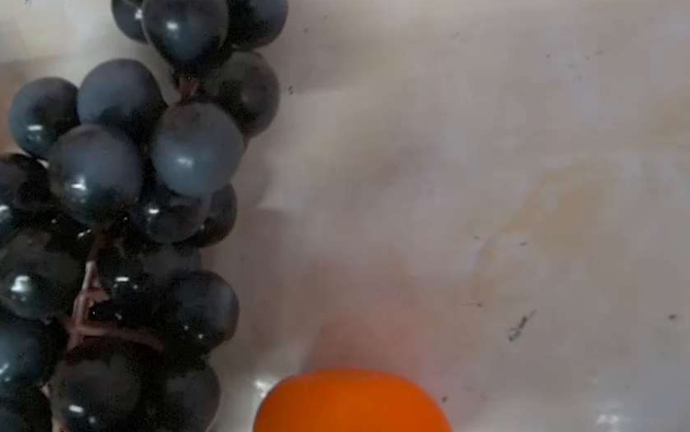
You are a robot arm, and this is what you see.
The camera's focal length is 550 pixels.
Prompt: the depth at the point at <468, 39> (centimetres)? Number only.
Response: 14.3

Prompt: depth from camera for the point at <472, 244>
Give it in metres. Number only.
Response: 0.147

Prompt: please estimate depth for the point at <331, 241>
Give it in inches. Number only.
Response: 5.9

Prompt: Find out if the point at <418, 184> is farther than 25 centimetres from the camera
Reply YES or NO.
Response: NO

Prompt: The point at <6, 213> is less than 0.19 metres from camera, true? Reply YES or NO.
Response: YES

